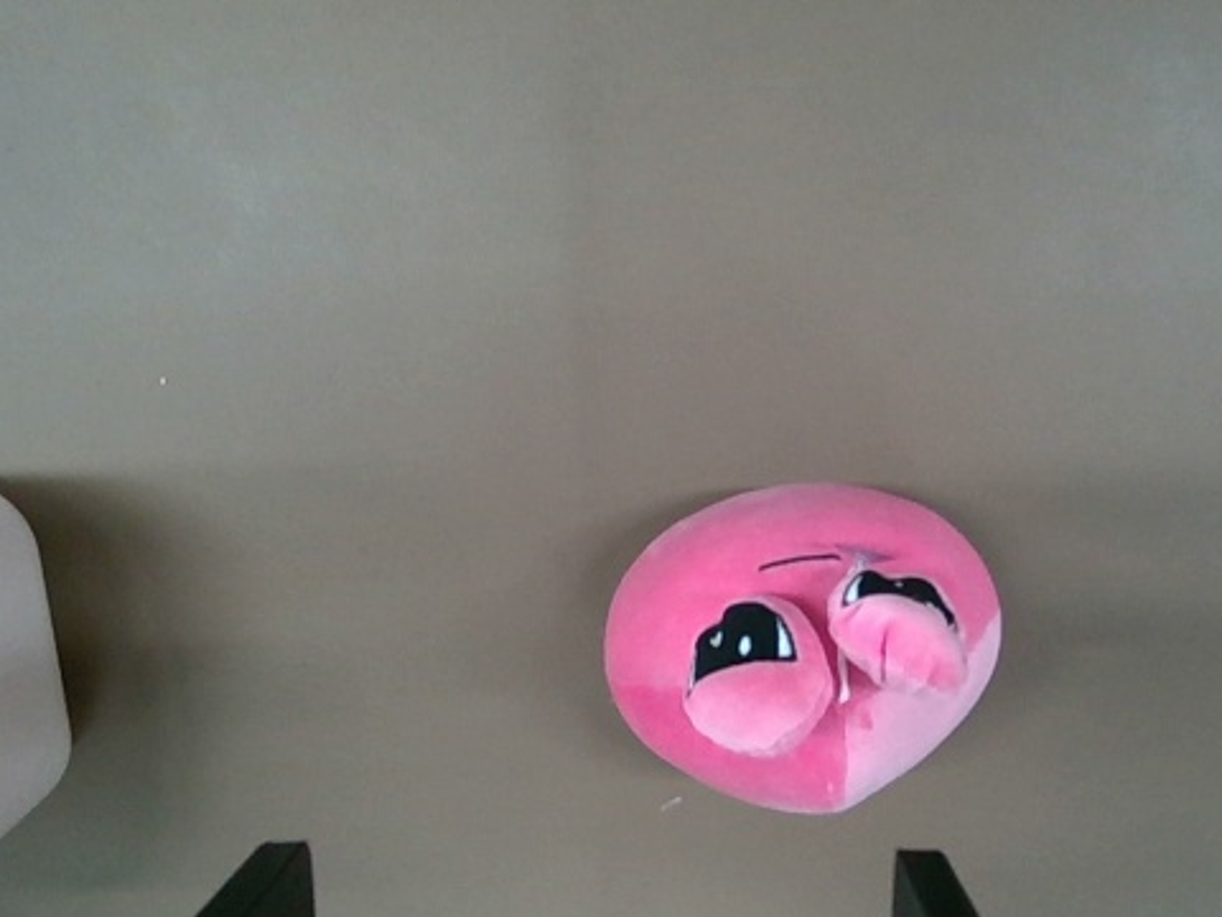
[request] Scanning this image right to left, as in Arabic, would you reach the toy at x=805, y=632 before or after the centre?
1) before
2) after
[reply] 1
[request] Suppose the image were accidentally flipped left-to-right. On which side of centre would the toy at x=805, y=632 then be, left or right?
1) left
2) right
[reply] 1
